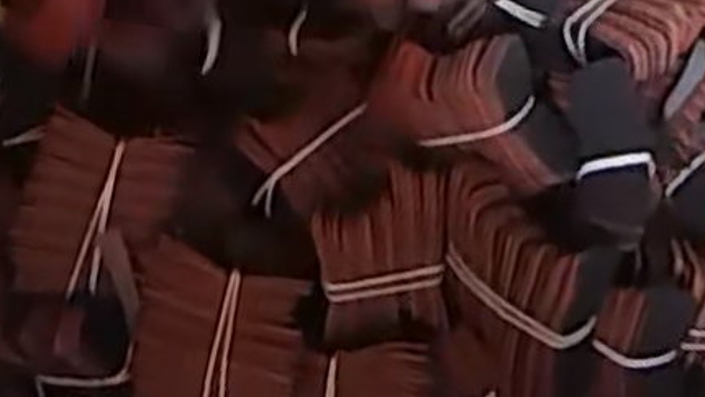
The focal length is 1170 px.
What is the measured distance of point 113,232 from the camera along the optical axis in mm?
519

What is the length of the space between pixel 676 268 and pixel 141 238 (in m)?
0.236

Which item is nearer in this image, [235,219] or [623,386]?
[623,386]

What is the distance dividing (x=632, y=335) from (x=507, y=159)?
3.56 inches

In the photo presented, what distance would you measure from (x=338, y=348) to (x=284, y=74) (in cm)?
14.2

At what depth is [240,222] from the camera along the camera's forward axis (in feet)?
1.798

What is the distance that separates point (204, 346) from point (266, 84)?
0.468ft

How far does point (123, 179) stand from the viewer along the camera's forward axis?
530 mm

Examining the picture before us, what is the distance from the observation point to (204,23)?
53.9 centimetres

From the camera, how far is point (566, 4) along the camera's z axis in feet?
1.784

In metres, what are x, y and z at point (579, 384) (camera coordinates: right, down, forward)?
(0.098, 0.080, 0.510)

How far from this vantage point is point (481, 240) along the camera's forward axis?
48.7 centimetres

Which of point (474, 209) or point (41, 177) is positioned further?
point (41, 177)

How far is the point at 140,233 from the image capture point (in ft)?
1.731

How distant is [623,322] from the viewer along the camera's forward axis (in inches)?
19.36

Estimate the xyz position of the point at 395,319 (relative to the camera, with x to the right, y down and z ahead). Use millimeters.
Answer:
(19, 54, 525)

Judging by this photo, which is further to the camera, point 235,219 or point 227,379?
point 235,219

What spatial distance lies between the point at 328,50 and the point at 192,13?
0.083 metres

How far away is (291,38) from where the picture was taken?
57.7cm

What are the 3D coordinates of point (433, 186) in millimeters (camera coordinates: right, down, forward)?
(35, -5, 506)

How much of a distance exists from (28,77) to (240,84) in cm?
10.5
